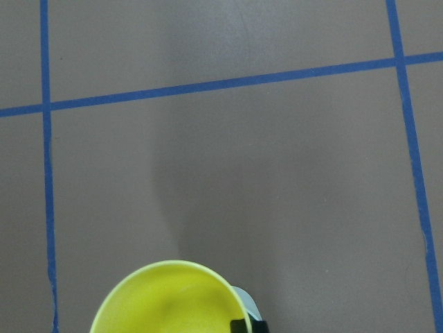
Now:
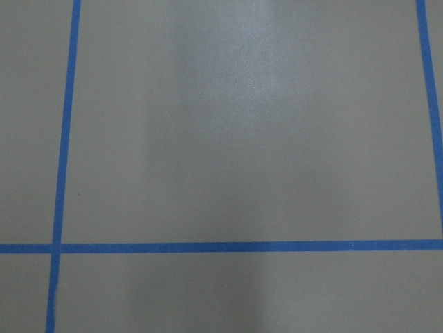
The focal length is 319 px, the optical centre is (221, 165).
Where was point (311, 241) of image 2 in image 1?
[275, 73]
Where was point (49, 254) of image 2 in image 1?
[41, 113]
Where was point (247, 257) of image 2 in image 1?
[219, 93]
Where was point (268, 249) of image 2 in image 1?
[237, 84]
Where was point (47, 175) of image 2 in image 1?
[31, 45]
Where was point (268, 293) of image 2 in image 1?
[240, 122]
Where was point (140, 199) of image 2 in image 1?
[117, 55]
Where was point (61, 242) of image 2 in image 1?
[51, 101]
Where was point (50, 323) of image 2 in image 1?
[49, 171]
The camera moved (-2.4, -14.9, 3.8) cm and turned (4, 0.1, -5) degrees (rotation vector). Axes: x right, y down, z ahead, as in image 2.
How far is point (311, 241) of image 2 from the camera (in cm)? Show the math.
Same point in image 1: (275, 73)
Lens distortion: small
Corrected for the turn = (275, 73) rotated by (-4, -0.1, 5) degrees = (280, 102)
Parallax in y = 102 − 241 = -139 px
Pixels from centre = 102 − 165 = -63 px
Depth = (focal length × move down − pixels from centre × move ahead) / parallax = (319 × (-14.9) − (-63) × 3.8) / (-139) = (-4753.1 − (-239.4)) / (-139) = -4513.7 / (-139) = 32.5 cm
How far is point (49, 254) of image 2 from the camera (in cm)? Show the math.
Same point in image 1: (41, 113)
Lens distortion: small
Corrected for the turn = (41, 113) rotated by (-4, -0.1, 5) degrees = (46, 120)
Parallax in y = 120 − 254 = -134 px
Pixels from centre = 120 − 165 = -45 px
Depth = (focal length × move down − pixels from centre × move ahead) / parallax = (319 × (-14.9) − (-45) × 3.8) / (-134) = (-4753.1 − (-171)) / (-134) = -4582.1 / (-134) = 34.2 cm
